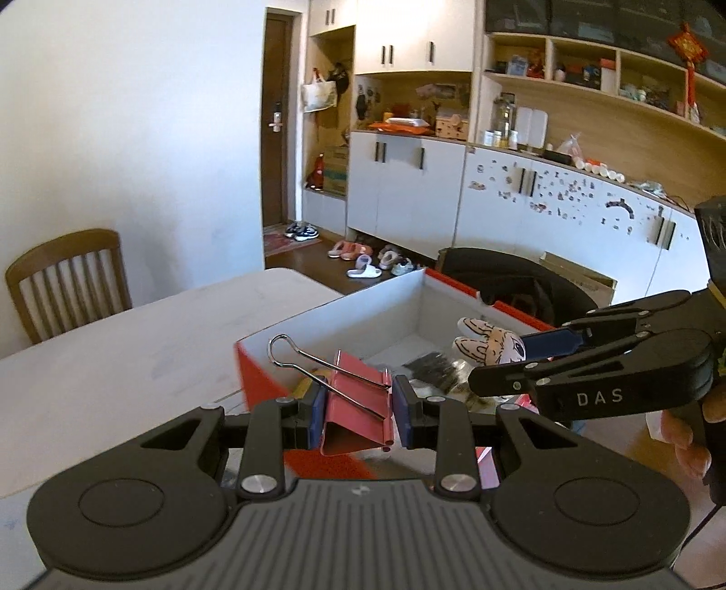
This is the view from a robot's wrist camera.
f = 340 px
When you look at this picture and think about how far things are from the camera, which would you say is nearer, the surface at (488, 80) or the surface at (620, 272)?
surface at (620, 272)
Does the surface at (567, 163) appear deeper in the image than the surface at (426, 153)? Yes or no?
no
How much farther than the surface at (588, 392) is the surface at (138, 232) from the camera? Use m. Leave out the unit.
0.88
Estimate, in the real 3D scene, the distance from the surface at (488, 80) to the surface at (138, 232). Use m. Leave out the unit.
2.01
